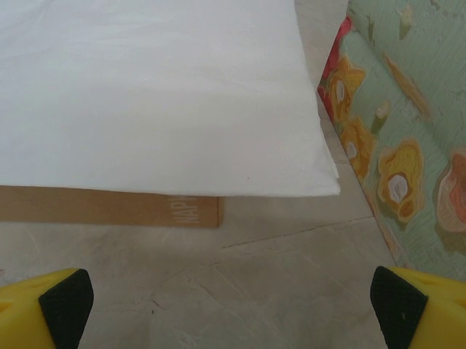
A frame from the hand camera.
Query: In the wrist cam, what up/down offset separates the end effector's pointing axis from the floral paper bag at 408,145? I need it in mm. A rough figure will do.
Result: Up: 28 mm
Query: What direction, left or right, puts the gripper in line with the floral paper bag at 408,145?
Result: Right
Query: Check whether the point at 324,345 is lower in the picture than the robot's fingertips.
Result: Yes
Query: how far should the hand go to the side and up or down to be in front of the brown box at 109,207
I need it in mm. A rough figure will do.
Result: Left: 56 mm / up: 1 mm
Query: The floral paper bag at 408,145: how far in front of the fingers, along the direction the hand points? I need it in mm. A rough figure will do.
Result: 54 mm
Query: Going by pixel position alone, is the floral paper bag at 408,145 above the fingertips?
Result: Yes
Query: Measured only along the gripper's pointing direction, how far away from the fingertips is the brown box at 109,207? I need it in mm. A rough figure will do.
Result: 44 mm
